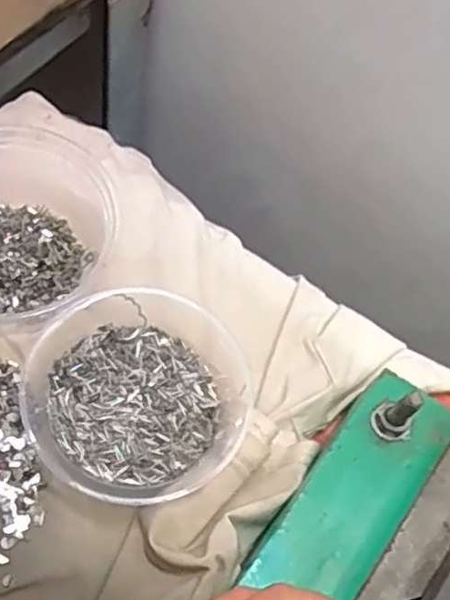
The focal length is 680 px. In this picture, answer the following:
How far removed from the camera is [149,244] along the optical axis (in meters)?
0.472

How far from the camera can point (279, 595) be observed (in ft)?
0.914

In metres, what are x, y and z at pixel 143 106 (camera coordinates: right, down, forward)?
(-0.083, -0.185, 0.694)

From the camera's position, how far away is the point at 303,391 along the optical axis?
41.0 centimetres

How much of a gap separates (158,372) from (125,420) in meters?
0.035

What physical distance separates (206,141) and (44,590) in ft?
1.549

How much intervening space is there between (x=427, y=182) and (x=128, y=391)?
1.033 feet

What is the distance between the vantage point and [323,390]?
0.412m

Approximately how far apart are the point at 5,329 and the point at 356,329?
0.225 m

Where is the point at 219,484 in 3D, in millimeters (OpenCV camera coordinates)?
(-3, 98, 350)

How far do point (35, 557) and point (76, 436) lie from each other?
0.231 ft

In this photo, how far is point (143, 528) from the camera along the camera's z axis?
34.3 centimetres

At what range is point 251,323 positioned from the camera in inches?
17.85

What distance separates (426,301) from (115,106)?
1.128 ft

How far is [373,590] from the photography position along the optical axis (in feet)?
1.039

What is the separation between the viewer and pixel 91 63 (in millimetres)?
622

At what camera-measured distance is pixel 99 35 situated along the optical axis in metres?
0.597

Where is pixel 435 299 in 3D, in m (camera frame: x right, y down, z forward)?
(0.179, 0.004, 0.627)
